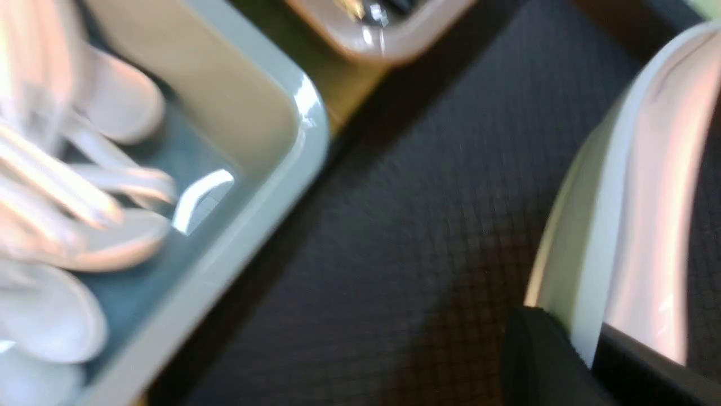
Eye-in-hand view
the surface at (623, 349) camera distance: 9.4 cm.
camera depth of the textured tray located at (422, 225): 29.7 cm.
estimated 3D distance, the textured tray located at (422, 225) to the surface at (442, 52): 10.7 cm.
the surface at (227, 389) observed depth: 26.7 cm.
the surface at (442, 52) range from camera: 31.0 cm.
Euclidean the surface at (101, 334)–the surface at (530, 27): 30.0 cm.
